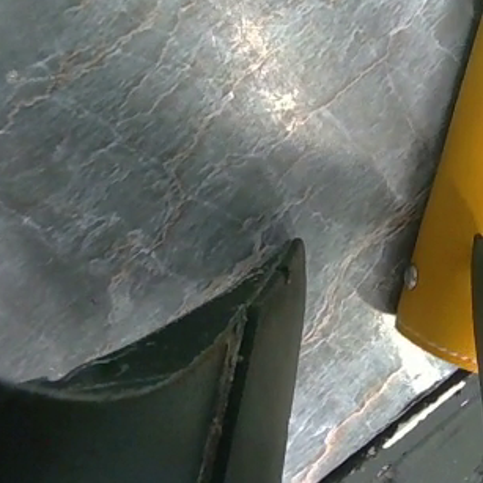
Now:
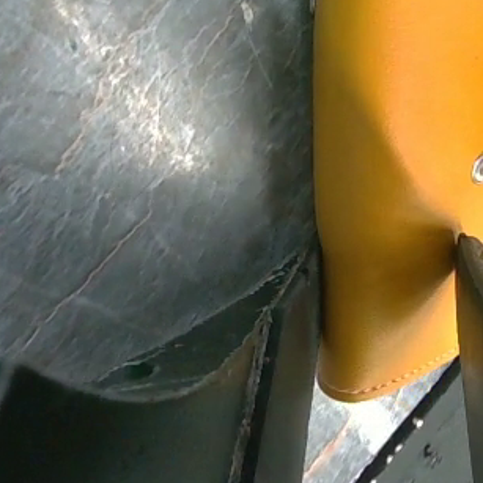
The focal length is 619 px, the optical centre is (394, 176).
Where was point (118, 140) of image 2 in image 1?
out of view
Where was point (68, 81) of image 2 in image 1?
out of view
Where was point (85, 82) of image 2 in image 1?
out of view
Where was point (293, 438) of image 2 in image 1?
on the gripper
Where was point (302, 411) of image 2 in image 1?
on the gripper
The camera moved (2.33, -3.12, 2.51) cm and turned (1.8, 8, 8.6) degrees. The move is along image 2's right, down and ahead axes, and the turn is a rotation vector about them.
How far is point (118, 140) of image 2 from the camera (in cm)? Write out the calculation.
In image 1: out of view, so can't triangulate
Depth by eye ≈ 11.9 cm
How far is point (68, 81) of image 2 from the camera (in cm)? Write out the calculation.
In image 1: out of view, so can't triangulate
Depth by eye ≈ 11.1 cm
